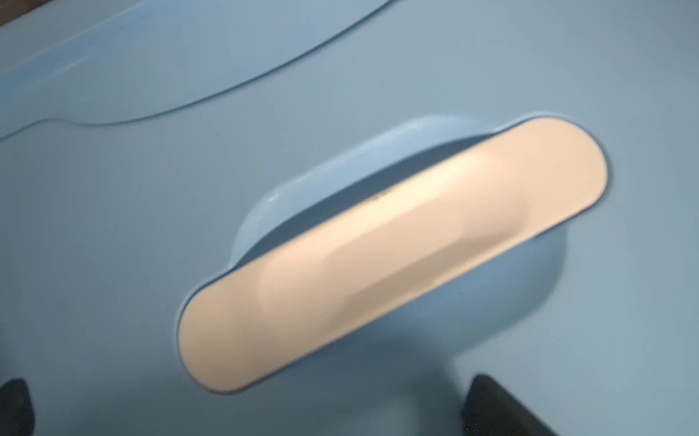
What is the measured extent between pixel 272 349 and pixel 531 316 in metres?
0.061

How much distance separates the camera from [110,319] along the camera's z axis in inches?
4.41

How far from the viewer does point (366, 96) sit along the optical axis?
13.1 cm

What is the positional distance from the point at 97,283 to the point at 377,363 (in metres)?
0.074

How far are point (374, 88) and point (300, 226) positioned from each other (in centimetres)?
4.4

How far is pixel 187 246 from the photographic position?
11.7 centimetres

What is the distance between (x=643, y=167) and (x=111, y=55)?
0.153 meters

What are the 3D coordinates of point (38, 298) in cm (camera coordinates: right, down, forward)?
(-8.4, 2.1, 11.1)

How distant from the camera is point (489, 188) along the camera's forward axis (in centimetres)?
12.5

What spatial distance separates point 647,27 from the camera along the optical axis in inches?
5.56

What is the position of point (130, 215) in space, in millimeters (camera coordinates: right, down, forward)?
(-61, 0, 118)

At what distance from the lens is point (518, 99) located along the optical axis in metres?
0.133

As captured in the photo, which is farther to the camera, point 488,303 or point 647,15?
point 647,15

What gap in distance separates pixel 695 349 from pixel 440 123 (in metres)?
0.070

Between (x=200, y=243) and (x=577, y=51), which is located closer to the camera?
(x=200, y=243)

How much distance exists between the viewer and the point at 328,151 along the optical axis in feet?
0.415

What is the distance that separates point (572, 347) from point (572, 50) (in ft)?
0.242

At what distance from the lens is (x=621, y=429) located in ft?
0.383

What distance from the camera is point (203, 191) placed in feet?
0.397

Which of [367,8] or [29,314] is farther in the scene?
[367,8]

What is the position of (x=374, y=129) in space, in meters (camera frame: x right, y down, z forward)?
(0.006, -0.024, 0.129)
